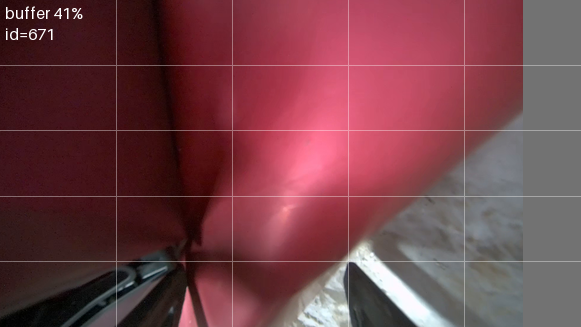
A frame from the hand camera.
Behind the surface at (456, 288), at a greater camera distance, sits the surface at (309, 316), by 56 mm.
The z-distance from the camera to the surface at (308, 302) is 137 mm.
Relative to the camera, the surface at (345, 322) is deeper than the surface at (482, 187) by 44 mm.
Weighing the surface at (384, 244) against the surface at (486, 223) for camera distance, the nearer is the surface at (486, 223).
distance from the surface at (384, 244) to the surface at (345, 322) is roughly 55 mm
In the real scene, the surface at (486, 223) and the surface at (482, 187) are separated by 13 mm, point to point.
